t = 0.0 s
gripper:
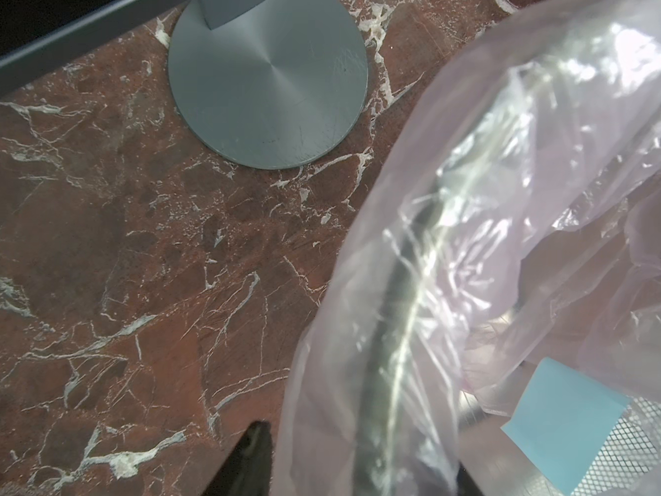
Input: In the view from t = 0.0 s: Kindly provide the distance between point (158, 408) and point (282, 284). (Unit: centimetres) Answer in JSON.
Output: {"answer_cm": 15.3}
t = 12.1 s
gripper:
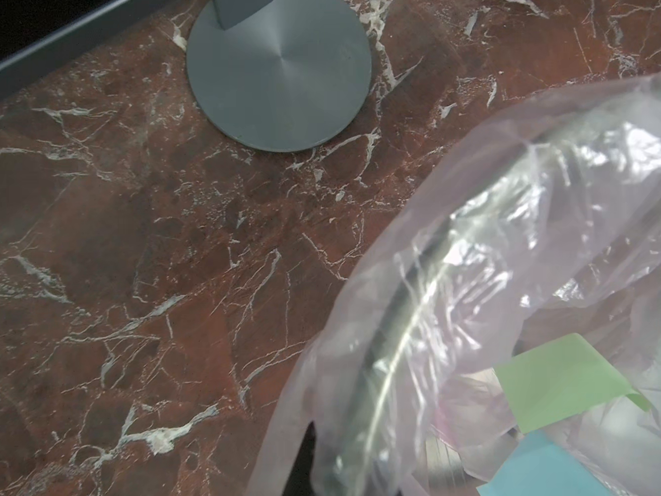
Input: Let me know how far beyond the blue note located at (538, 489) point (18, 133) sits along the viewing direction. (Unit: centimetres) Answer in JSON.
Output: {"answer_cm": 11.8}
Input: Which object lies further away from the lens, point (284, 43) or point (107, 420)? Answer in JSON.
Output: {"answer": "point (284, 43)"}
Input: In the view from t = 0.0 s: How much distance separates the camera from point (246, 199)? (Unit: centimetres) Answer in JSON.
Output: {"answer_cm": 33.4}
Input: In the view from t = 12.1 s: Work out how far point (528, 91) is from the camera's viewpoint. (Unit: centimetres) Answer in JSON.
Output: {"answer_cm": 38.8}
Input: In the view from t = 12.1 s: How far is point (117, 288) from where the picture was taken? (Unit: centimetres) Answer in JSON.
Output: {"answer_cm": 32.8}
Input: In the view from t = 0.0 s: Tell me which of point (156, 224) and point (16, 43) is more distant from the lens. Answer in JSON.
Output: {"answer": "point (156, 224)"}
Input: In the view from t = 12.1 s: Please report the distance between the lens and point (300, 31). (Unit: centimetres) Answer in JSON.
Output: {"answer_cm": 36.5}
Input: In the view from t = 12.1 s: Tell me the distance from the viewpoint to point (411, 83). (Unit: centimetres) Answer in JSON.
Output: {"answer_cm": 38.0}
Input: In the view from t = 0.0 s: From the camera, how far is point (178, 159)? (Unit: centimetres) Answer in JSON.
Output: {"answer_cm": 33.2}
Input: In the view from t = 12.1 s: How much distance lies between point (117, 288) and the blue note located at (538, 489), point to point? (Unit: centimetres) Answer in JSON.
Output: {"answer_cm": 38.3}
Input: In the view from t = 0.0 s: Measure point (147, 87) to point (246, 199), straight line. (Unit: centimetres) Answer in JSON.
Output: {"answer_cm": 14.4}
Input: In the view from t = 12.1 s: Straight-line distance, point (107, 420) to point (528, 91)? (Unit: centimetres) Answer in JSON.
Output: {"answer_cm": 55.0}
